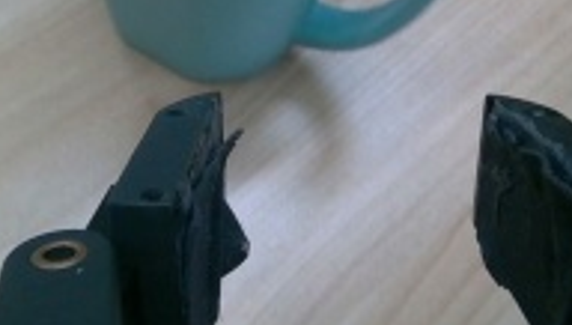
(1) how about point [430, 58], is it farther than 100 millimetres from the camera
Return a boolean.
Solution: True
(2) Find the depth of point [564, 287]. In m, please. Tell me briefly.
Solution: The z-distance from the camera to point [564, 287] is 0.08 metres.
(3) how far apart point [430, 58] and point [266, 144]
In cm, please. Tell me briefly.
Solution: A straight line from point [430, 58] to point [266, 144] would be 8 centimetres long.
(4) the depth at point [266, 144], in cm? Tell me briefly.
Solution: Point [266, 144] is at a depth of 22 centimetres.
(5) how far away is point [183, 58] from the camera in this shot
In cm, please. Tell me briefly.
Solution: The camera is separated from point [183, 58] by 21 centimetres.
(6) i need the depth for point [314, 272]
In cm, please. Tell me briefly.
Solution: Point [314, 272] is at a depth of 21 centimetres.
